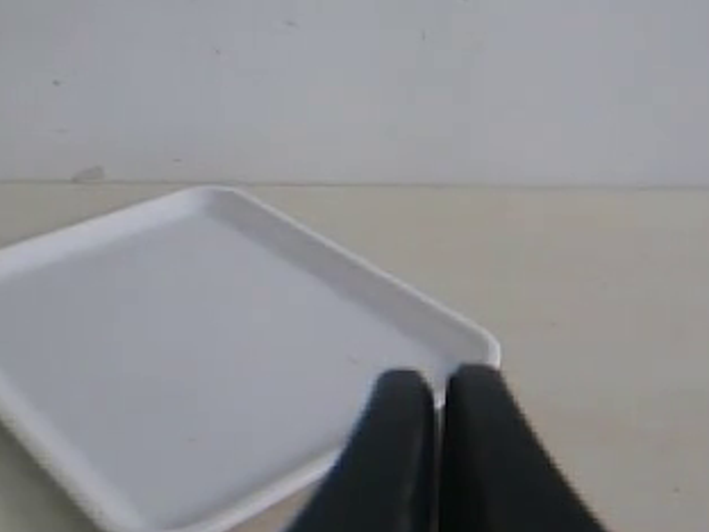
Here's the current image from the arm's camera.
How far does the tray seen at (180, 364) sit from the spot at (89, 223), in inches?
5.7 inches

Depth reading at the tray seen at (180, 364), in inches?
21.1 inches

Depth reading at the spot at (428, 314), in inches?
21.9 inches

What is the distance between the spot at (201, 101) and the spot at (528, 449), measured point to point, in inches?
24.0 inches

Find the distance between the spot at (201, 101) and the camera. Use inches.
27.1 inches

how far away is the spot at (526, 160) from the camera in this shot
Use inches.
27.3 inches

